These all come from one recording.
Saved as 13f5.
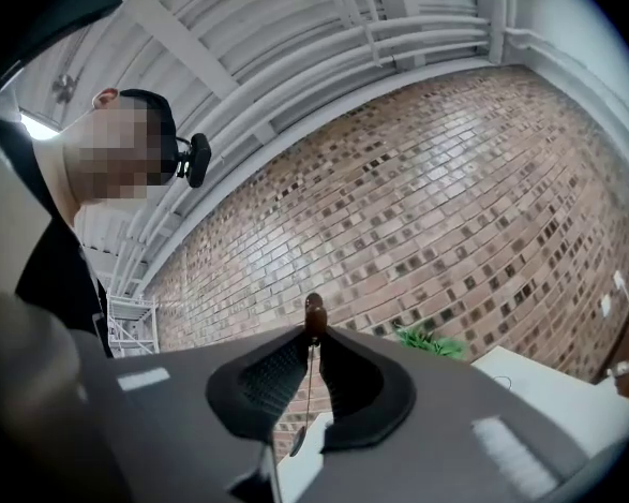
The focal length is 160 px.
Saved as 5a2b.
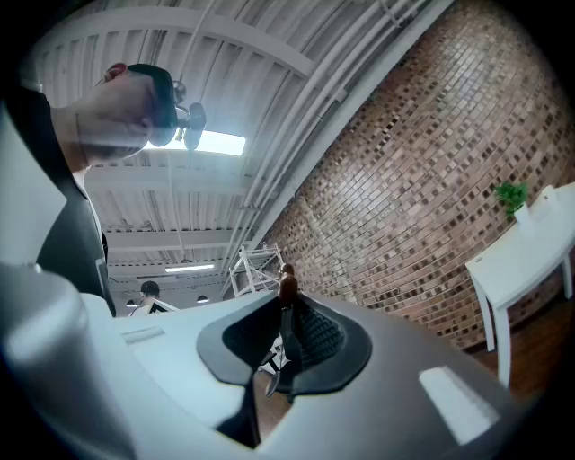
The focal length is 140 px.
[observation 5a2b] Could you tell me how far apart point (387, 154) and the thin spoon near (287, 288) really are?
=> About 135.3 cm
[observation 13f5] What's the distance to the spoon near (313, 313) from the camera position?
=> About 9.8 cm
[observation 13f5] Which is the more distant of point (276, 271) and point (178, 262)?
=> Point (178, 262)
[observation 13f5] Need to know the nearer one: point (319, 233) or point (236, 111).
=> Point (319, 233)
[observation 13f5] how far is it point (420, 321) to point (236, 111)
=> About 184.3 cm
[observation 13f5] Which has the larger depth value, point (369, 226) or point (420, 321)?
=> Point (369, 226)
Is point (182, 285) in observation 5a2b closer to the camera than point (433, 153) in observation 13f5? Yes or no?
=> No
